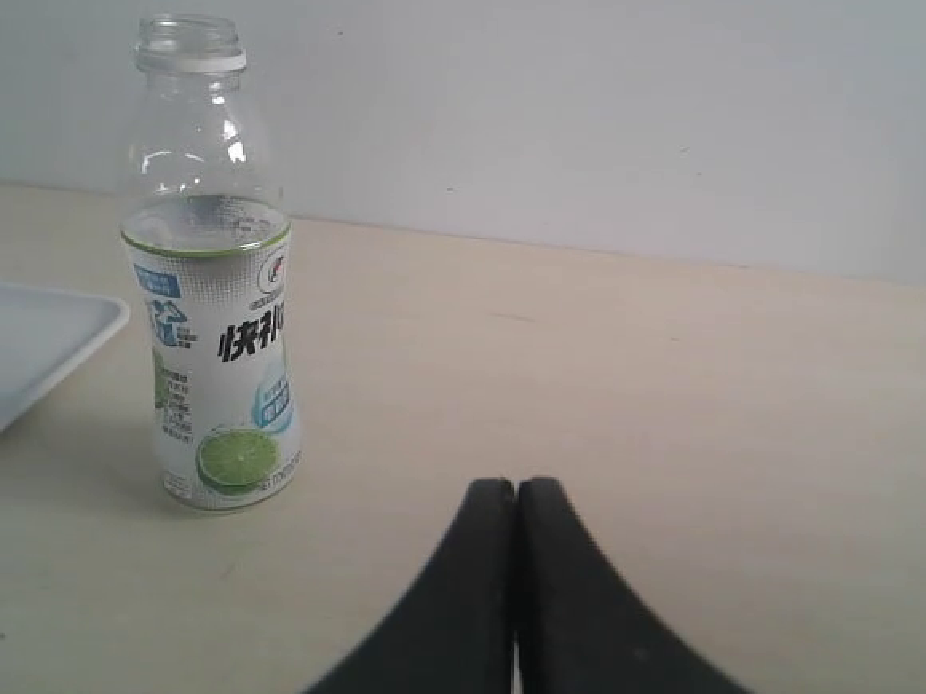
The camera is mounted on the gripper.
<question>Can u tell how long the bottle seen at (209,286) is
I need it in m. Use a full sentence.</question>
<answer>The estimate for the length of the bottle seen at (209,286) is 0.225 m.</answer>
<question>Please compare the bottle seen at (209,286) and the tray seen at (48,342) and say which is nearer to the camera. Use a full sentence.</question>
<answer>In this photo, of the bottle seen at (209,286) and the tray seen at (48,342), the one closer to the camera is the bottle.</answer>
